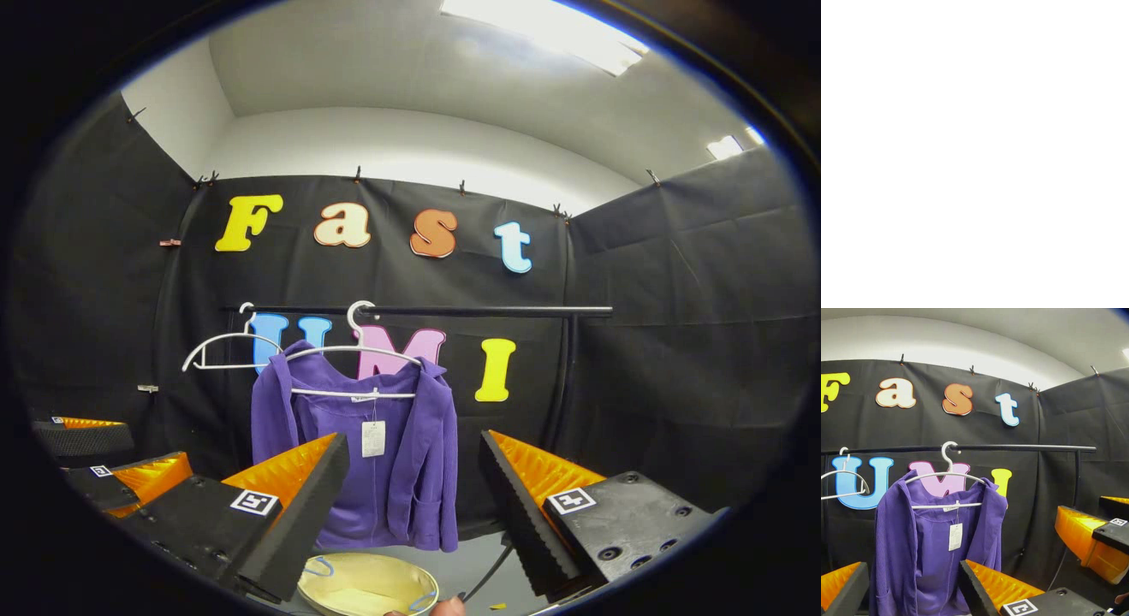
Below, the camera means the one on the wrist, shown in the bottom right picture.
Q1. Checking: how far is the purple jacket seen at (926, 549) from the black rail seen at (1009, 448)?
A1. About 37.1 centimetres, straight-line.

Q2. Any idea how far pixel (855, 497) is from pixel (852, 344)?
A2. They're about 121.6 centimetres apart.

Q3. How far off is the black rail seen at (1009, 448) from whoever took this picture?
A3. Approximately 49.4 centimetres.

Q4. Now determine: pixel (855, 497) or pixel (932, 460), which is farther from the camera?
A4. Looks like pixel (932, 460).

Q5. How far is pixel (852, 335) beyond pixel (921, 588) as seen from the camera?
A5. I'd say 47.8 centimetres.

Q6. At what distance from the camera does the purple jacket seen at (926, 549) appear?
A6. Depth: 44.6 centimetres.

